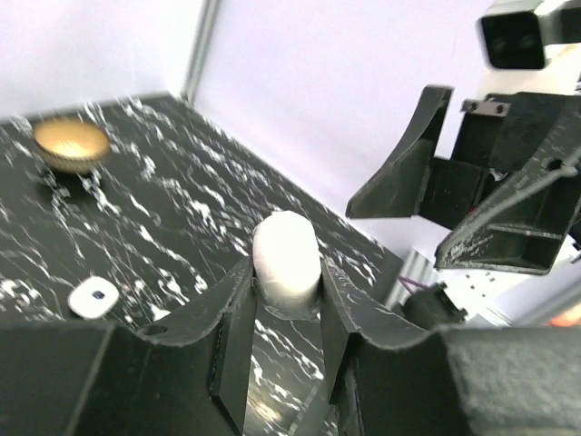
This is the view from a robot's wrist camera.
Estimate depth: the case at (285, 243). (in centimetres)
12.0 centimetres
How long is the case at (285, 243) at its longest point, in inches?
1.5 inches
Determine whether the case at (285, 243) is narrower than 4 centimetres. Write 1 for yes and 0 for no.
1
